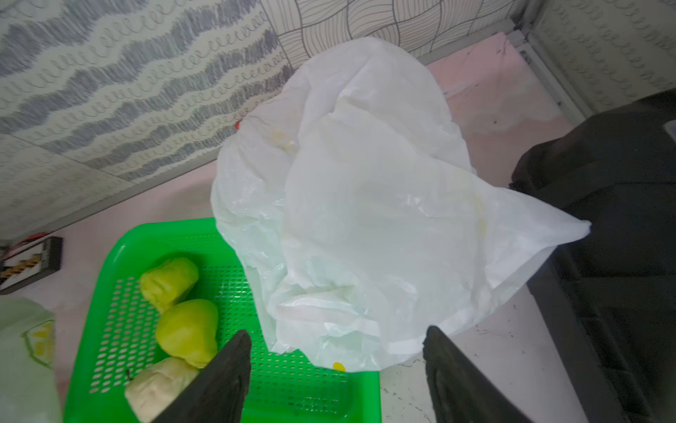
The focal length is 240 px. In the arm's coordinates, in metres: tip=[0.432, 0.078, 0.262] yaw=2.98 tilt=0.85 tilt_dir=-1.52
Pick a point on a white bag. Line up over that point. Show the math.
White bag: pixel (366, 201)
Spot straight below the gripper: (368, 322)
Error right in the image ~ 0.008 m
Error up in the image ~ 0.081 m
Image right, in the arm's axes = (cos(yaw), sin(yaw)) = (cos(2.98), sin(2.98)) = (-0.987, 0.161)
Image up, in the arm's axes = (-sin(yaw), cos(yaw)) = (-0.161, -0.987)
Move = error right * image right + error up * image up = 0.008 * (-0.987, 0.161) + 0.081 * (-0.161, -0.987) = (-0.021, -0.079) m
Goal = tip + move = (0.432, 0.078) + (-0.021, -0.079) = (0.411, -0.001) m
Length of the move = sqrt((-0.021)**2 + (-0.079)**2) = 0.082 m
Lined up already (within 0.02 m)? 0.082 >= 0.02, so no
